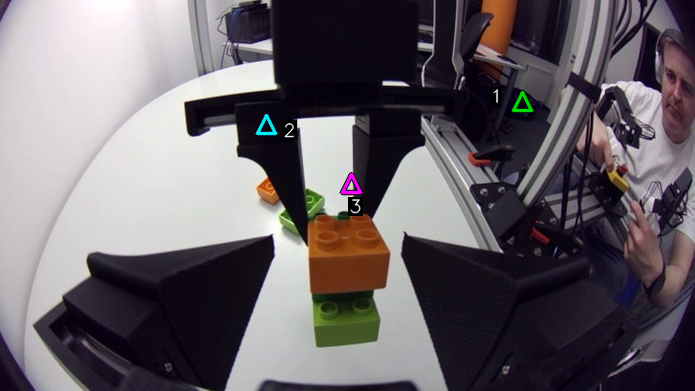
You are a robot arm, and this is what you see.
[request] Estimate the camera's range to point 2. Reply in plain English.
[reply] Point 2 is at a depth of 4.5 inches.
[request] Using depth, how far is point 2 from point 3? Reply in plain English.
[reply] The vector from point 2 to point 3 has a length of 11.5 inches.
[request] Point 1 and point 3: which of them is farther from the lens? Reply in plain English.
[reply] When point 1 and point 3 are compared by camera distance, the farther is point 1.
